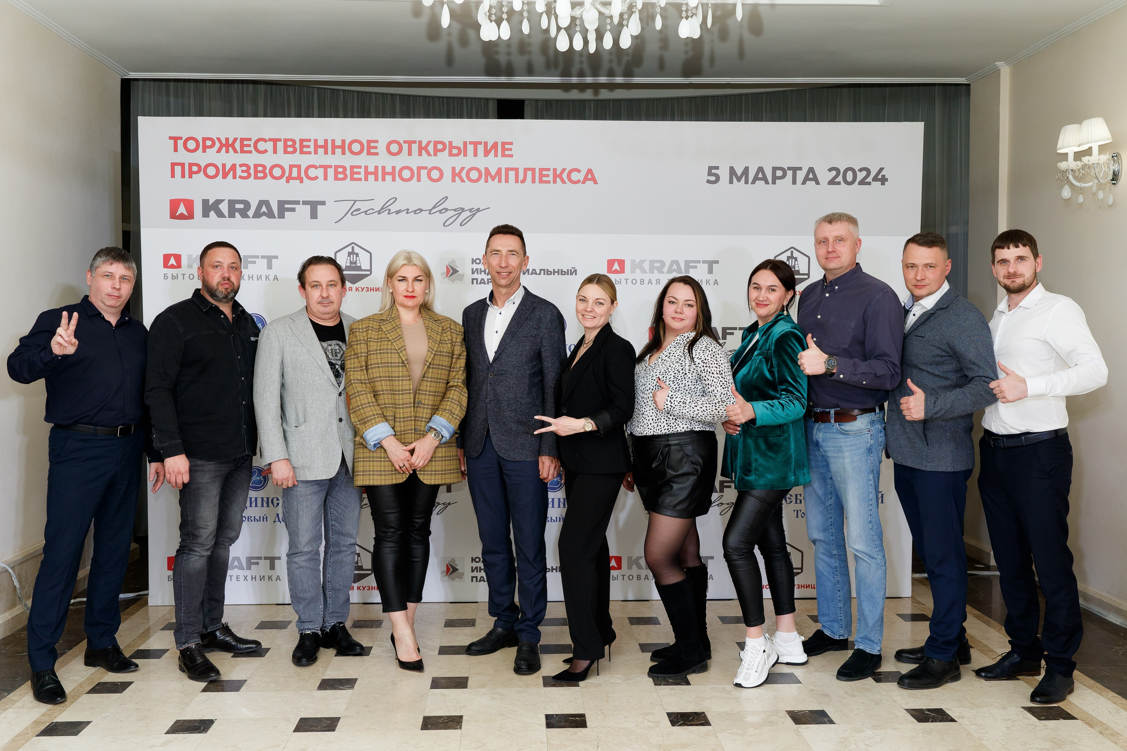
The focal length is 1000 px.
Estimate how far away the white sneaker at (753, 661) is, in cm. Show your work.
Opposite edges: (759, 637), (759, 685)
Physical size across the view ≈ 19.6 cm
Size in pixels = 685 - 637 = 48 px
Distance = focal length × physical size / size in pixels = 1000 × 19.6 / 48 = 408.3 cm
